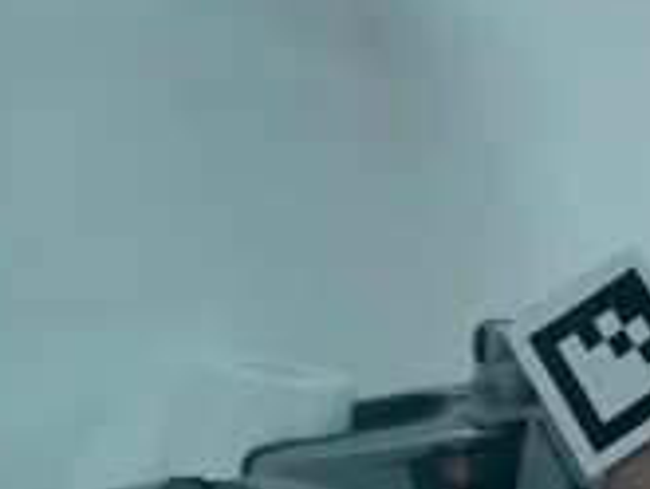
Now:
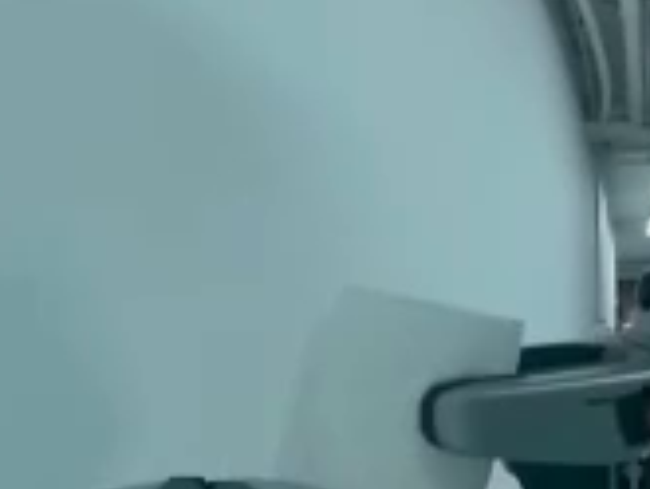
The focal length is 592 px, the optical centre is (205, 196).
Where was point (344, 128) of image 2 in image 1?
[516, 103]
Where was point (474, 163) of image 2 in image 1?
out of view
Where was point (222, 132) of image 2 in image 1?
[392, 115]
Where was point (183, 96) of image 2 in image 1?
[353, 84]
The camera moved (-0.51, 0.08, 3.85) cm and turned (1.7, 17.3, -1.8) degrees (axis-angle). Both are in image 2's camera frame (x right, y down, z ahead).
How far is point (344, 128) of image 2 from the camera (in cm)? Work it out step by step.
Same point in image 1: (516, 103)
Lens distortion: too large to triangulate
Depth ≈ 59.6 cm
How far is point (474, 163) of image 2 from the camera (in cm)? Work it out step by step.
Same point in image 1: out of view, so can't triangulate
Depth ≈ 101.8 cm
